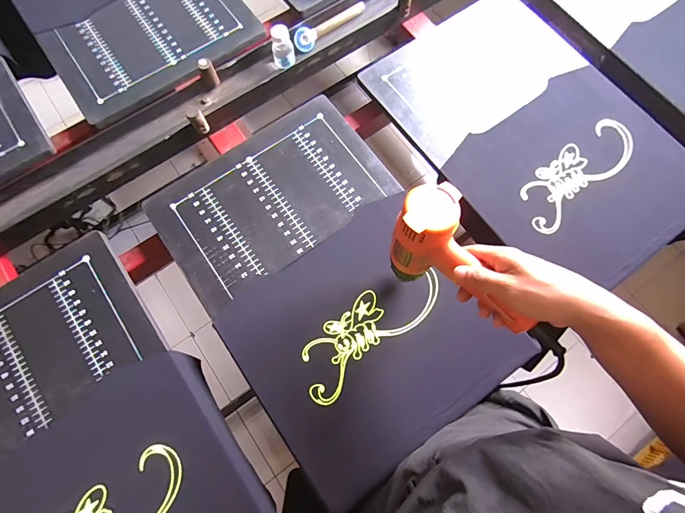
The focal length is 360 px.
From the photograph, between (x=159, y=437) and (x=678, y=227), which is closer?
(x=159, y=437)

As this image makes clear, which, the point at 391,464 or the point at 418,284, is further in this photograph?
the point at 418,284

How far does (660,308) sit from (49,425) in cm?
239.4

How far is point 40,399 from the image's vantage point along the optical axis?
555mm

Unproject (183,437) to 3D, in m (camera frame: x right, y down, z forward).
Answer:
(-0.241, 0.275, 0.539)

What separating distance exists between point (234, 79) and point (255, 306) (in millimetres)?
461

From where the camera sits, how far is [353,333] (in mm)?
575

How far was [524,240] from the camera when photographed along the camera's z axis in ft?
2.068

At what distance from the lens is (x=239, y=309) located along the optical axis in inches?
22.97

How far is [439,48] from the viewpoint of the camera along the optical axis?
2.595 feet

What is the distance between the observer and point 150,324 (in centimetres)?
58.3

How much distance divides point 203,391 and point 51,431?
227 millimetres

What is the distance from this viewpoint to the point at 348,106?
169.1 centimetres

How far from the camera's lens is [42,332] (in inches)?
22.75

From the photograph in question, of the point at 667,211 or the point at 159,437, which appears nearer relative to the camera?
the point at 159,437

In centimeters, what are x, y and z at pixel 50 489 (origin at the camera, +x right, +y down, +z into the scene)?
(-42.9, 34.2, 52.1)

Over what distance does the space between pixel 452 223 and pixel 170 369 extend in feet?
1.561

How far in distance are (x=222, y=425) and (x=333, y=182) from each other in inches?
17.59

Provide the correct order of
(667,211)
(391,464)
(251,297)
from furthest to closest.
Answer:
(667,211) → (251,297) → (391,464)

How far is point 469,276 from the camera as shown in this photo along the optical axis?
14.54 inches

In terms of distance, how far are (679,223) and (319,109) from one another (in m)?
0.693

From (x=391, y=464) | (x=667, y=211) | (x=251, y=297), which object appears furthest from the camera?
(x=667, y=211)

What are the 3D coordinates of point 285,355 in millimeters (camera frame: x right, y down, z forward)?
(-91, 157, 563)
